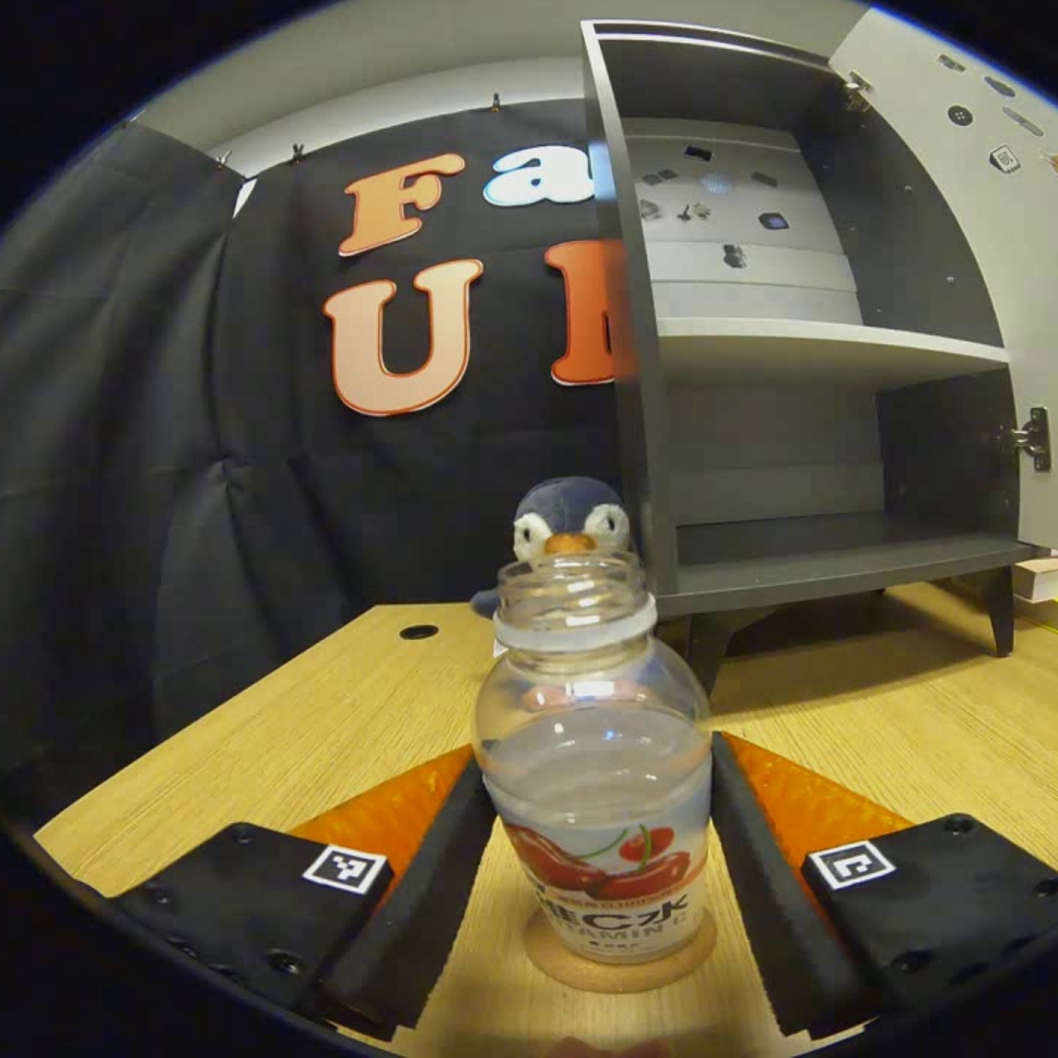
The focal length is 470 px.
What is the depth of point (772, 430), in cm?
55.2
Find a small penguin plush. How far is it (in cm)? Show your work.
Position in the image: (569, 516)
Edges: (513, 522), (622, 511)
Span in the image = √((622 - 513)² + (522 - 511)²) = 110 px
Actual span ≈ 9.0 cm
Depth = focal length × actual span / span in the image = 470 × 9.0 / 110 = 38.5 cm
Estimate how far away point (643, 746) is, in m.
0.102
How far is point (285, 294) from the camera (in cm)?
71.1
